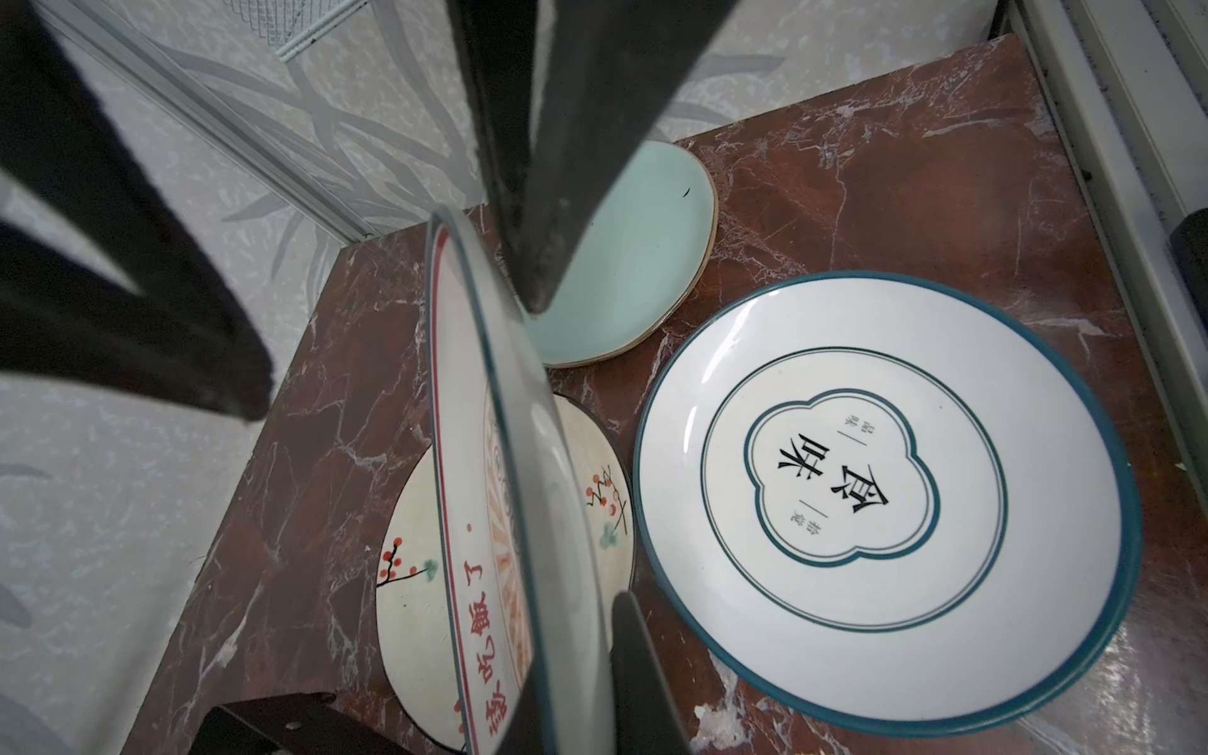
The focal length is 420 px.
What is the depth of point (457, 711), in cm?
24.6
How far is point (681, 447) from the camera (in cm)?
25.0
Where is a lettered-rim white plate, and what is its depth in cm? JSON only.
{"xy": [996, 714], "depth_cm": 15.2}
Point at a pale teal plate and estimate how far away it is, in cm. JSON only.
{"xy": [639, 260], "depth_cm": 33.1}
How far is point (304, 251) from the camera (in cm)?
57.8
